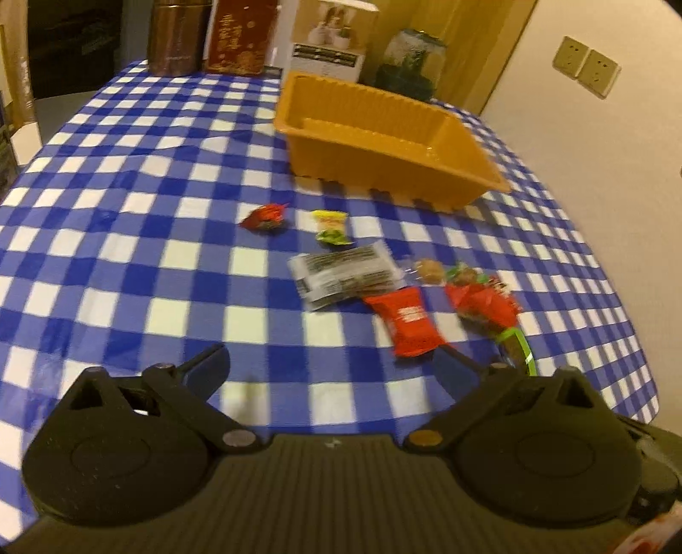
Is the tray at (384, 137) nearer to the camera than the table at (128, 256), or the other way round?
The table
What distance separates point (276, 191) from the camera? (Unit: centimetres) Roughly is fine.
31 cm
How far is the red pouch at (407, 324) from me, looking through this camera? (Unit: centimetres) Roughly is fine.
22 cm
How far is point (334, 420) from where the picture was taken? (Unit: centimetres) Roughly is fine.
18 cm
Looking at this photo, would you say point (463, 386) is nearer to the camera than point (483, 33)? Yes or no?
Yes
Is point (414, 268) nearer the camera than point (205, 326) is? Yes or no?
No
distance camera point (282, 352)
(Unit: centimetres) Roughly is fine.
21 cm
